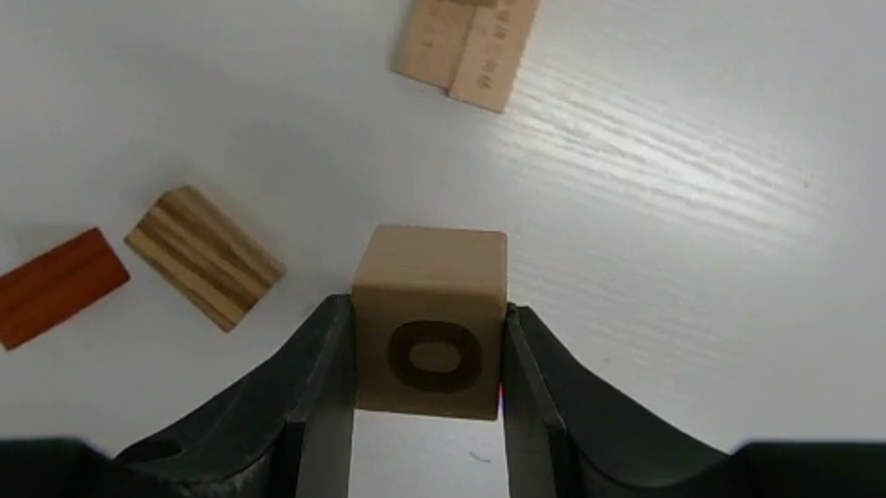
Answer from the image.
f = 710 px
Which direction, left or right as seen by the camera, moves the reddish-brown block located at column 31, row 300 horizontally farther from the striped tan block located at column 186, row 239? Left
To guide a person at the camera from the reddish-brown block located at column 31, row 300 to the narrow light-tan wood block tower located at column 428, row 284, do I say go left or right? Right
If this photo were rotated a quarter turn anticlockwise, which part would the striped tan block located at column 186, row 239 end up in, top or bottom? Bottom
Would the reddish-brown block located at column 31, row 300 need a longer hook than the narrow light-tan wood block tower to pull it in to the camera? Yes
